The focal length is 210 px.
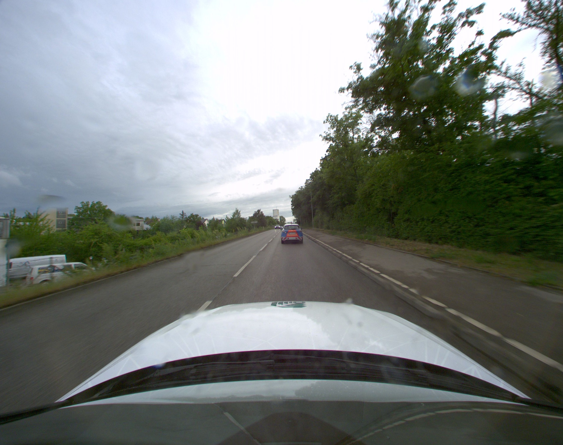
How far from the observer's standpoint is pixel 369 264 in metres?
6.68

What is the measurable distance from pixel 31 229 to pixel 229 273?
43.1 m

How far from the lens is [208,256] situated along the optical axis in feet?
34.3

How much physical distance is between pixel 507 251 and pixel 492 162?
3.80 metres

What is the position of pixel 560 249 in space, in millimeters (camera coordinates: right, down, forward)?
(6694, 666, 5122)

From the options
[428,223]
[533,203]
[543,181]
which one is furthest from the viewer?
[428,223]

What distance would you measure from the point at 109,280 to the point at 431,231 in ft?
40.7

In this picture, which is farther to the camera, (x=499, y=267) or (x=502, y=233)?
(x=502, y=233)

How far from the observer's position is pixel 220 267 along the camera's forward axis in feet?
24.9

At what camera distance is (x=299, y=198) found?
5820cm

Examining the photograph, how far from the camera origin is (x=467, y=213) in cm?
754

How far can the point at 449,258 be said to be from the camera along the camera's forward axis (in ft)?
20.9

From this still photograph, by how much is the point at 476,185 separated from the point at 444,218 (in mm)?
1795

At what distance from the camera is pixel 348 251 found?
986 cm

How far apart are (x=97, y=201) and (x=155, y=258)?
76.4 metres

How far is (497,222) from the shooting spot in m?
6.61

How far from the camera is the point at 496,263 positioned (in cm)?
537

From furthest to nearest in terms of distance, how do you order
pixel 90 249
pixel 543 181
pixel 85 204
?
1. pixel 85 204
2. pixel 90 249
3. pixel 543 181

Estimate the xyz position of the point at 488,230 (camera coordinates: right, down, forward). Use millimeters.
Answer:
(6588, 305, 6823)

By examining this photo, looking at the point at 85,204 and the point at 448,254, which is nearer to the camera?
the point at 448,254

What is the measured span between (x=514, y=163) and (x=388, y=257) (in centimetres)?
492

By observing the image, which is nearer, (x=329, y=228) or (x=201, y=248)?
(x=201, y=248)

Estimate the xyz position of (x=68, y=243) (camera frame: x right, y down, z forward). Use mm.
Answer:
(-32028, 3264, 31036)
